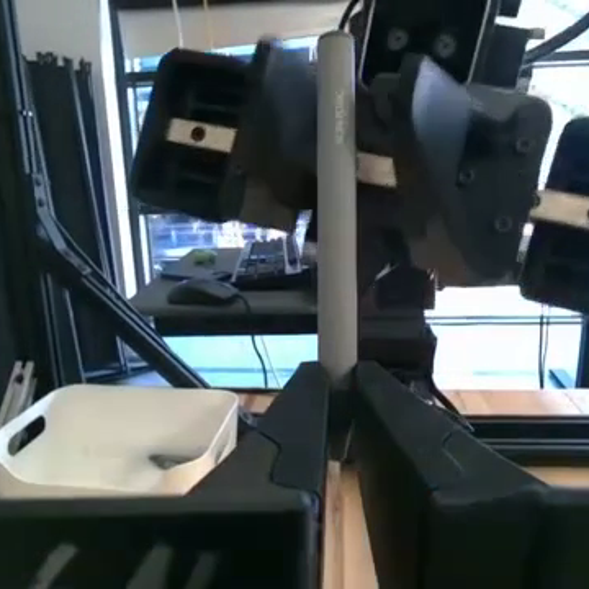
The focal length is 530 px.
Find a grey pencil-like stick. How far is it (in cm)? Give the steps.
Position in the image: (336, 195)
Edges: (334, 31), (338, 380)
Size in the image = sqrt((338 - 334)**2 + (380 - 31)**2) = 349 px
Actual size ~ 7.0 cm
Distance = focal length * actual size / size in the image = 530 * 7.0 / 349 = 10.6 cm
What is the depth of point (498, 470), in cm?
6.4
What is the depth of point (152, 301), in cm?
93.7
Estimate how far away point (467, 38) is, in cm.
20.2
